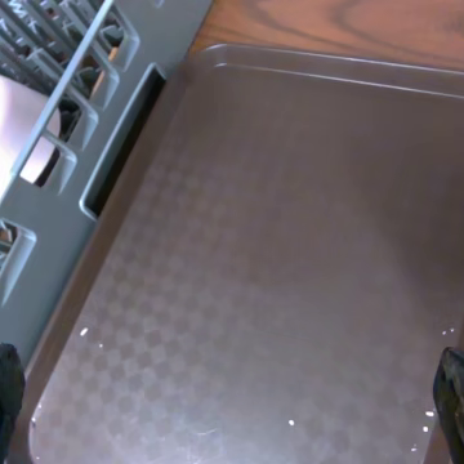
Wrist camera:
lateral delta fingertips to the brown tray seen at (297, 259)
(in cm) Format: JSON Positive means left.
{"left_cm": -5.3}
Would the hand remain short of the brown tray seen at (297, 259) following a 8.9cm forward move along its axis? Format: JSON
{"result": true}
